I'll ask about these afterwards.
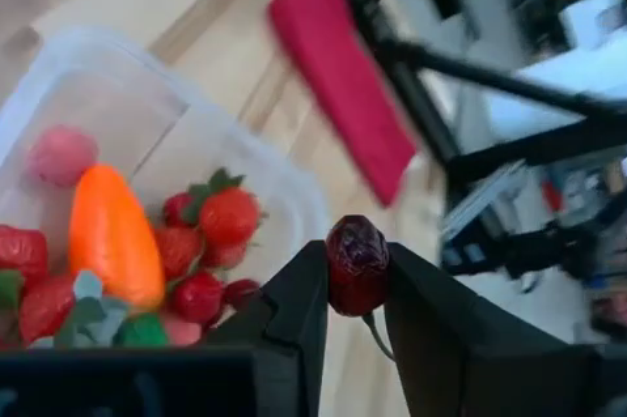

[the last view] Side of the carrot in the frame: left.
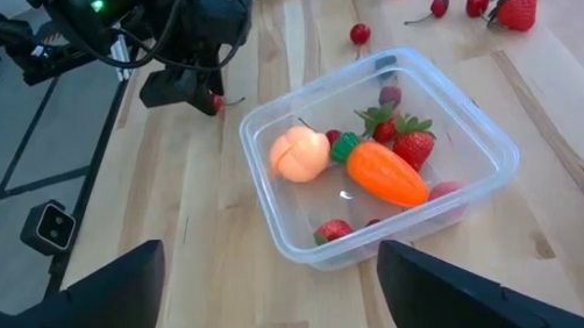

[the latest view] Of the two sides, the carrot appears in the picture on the right.
